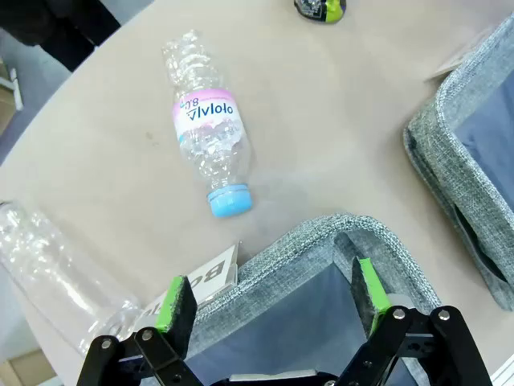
Input: Sweeping upward from the bottom border of the picture, would the plastic bottle at pixel <213, 140> be reached before the blue cap at pixel <230, 200>?
Output: no
Input: Going from the top of the image toward the bottom, which do you get to later: the blue cap at pixel <230, 200> or the plastic bottle at pixel <213, 140>?
Output: the blue cap
Input: Held at the same distance in front of a wrist camera, which would block more of the view, the blue cap at pixel <230, 200> or the plastic bottle at pixel <213, 140>?
Output: the plastic bottle
